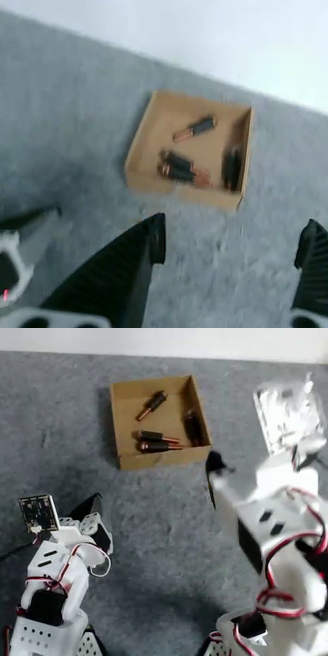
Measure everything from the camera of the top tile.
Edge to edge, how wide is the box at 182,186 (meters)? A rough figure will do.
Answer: About 0.16 meters across.
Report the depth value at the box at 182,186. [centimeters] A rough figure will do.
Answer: I'd say 38 centimeters.
